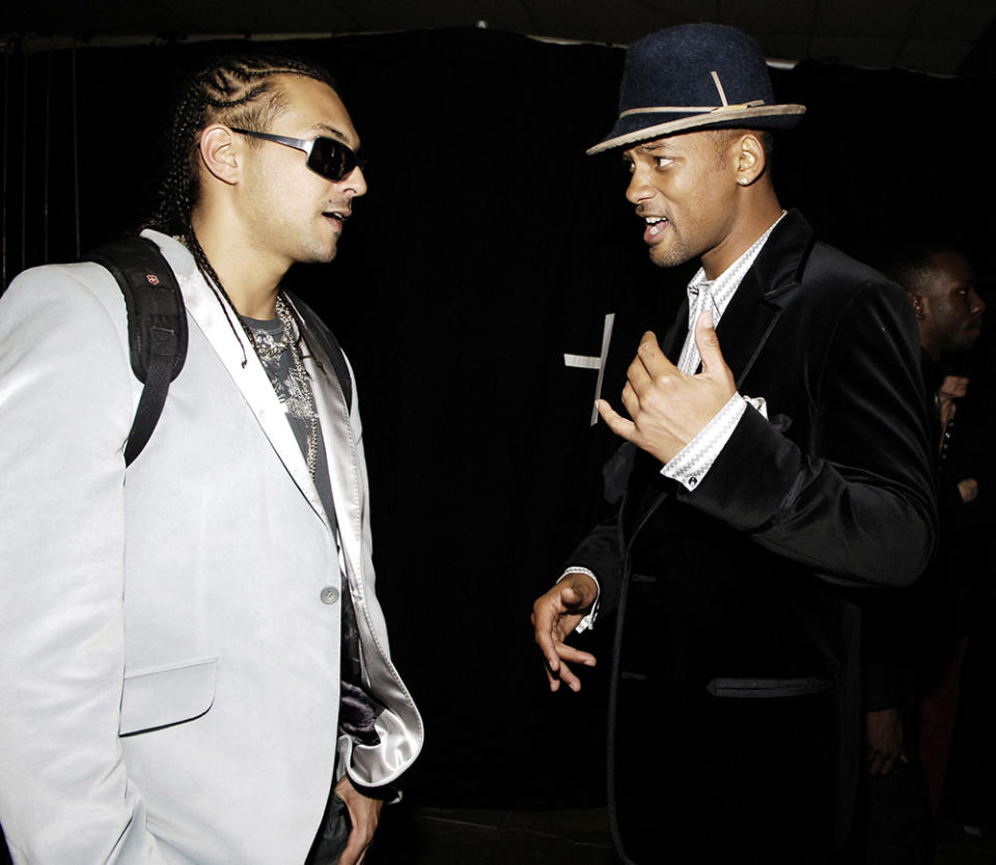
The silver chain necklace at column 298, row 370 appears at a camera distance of five feet.
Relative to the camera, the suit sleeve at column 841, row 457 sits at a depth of four feet.
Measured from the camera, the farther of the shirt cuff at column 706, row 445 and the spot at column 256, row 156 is the spot at column 256, row 156.
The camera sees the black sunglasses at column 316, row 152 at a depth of five feet.
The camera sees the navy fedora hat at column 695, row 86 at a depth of five feet.
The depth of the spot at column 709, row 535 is five feet.
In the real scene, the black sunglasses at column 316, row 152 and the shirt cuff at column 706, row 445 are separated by two feet, point to point.
